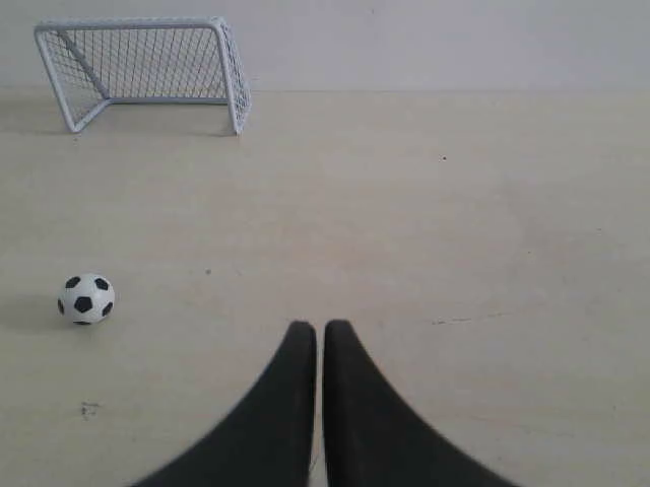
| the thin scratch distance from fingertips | 245 mm |
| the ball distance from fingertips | 263 mm |
